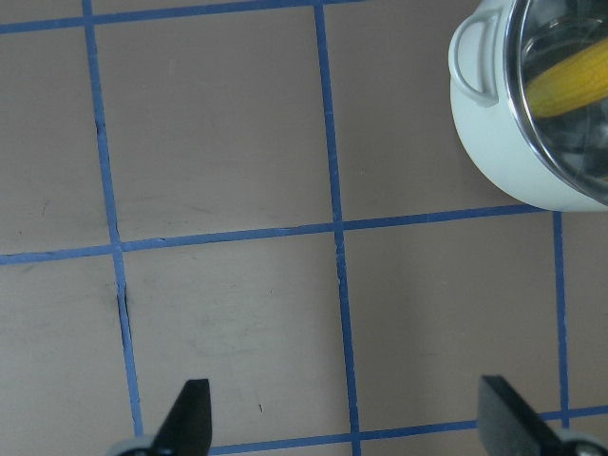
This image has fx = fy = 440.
How far is the spot at pixel column 102, row 302 from me, looking through this camera?
Around 473 millimetres
How far does the pot at column 514, row 162 lie from the point of view of this shot?
Around 373 millimetres
Depth reading at the spot at pixel column 408, row 121?
Around 465 millimetres
Please tell me the depth of the spot at pixel column 473, row 249 as seen from the camera.
Around 477 millimetres
From the pot at column 514, row 162, how far is the spot at pixel column 28, row 61?
Around 486 millimetres
